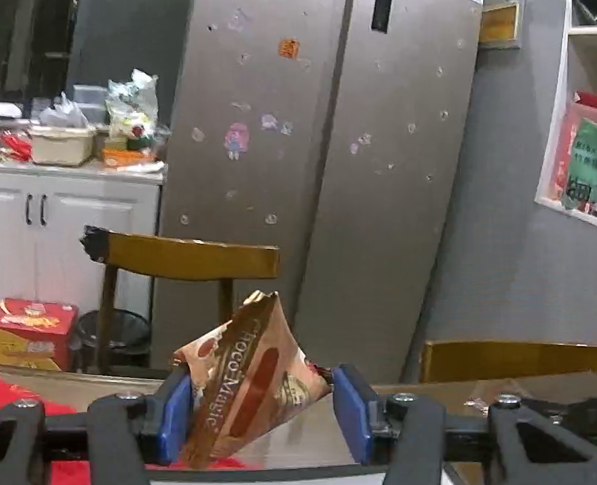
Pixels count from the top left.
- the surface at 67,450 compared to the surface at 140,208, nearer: surface at 67,450
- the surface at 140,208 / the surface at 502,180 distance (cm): 126
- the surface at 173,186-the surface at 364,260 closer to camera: surface at 173,186
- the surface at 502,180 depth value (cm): 141
